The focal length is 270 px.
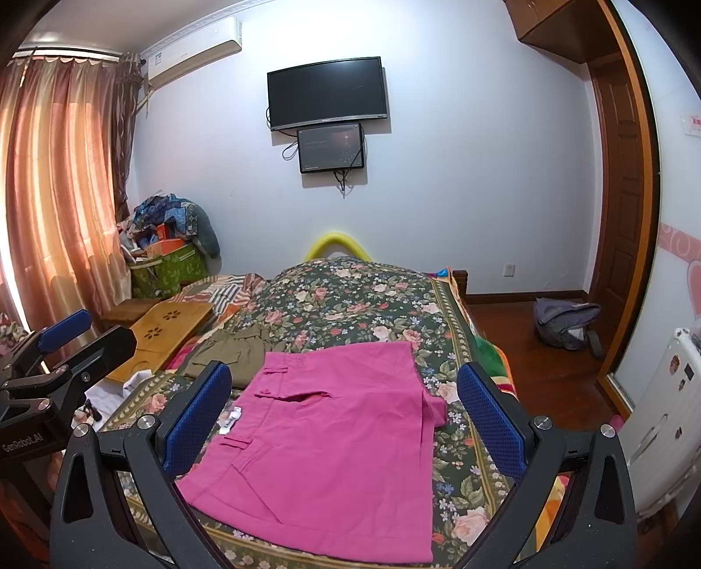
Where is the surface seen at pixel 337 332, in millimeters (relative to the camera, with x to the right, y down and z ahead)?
(-12, 96, 614)

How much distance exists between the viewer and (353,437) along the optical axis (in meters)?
0.33

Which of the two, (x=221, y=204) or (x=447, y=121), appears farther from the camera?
(x=221, y=204)

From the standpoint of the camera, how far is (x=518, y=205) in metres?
1.52

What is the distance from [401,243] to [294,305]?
1.10 meters

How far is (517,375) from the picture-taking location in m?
1.13

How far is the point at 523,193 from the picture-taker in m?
1.48

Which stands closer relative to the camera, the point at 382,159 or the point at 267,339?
the point at 267,339

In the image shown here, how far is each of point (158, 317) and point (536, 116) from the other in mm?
2509

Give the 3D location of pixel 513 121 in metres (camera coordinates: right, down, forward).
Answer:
(1.147, -1.137, 1.285)

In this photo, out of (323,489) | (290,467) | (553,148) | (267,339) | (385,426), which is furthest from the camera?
(553,148)

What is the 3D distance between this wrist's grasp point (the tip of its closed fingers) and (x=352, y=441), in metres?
0.25

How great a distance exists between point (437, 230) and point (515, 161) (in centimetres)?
77.6

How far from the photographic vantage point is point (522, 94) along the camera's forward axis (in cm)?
117.8

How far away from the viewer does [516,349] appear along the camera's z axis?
4.284 feet

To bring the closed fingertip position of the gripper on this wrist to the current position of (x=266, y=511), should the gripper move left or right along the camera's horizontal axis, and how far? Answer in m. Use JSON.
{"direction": "left", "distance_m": 0.082}

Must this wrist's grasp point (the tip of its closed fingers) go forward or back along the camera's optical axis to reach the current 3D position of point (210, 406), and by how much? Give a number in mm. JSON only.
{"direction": "back", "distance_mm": 42}

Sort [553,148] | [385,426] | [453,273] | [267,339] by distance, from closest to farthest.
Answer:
[385,426], [267,339], [453,273], [553,148]

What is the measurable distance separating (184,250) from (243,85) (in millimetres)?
1242

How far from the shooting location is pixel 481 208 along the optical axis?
1572 millimetres

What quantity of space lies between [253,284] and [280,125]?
1.02 m

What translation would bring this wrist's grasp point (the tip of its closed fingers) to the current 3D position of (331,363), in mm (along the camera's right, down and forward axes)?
(-25, 111, 408)

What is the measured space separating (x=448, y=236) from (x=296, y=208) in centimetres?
102.5

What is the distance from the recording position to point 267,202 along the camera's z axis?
1.72m

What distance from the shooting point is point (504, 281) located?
175.7 centimetres

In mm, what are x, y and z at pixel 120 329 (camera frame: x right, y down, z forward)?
(-113, 20, 102)

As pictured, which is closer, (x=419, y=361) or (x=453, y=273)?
(x=419, y=361)
